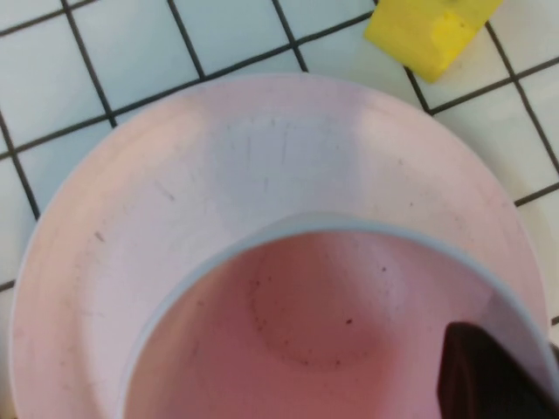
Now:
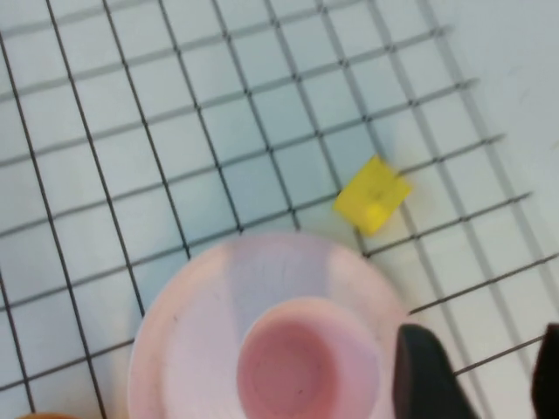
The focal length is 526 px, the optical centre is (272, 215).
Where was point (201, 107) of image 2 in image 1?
out of view
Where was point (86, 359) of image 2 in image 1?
out of view
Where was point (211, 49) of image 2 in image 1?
out of view
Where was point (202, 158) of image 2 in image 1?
out of view
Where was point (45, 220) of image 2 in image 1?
out of view
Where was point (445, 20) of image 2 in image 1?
out of view
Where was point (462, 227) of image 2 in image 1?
out of view
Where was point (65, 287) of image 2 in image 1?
out of view
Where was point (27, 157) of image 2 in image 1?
out of view
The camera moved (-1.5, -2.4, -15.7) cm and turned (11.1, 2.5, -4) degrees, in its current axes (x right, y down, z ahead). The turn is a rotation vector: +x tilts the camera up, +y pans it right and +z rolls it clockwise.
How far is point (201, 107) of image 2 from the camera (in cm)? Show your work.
Match in image 1: out of view, so can't triangulate
Depth ≈ 39.5 cm
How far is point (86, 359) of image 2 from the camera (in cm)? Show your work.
Match in image 1: out of view, so can't triangulate
Depth ≈ 34.9 cm
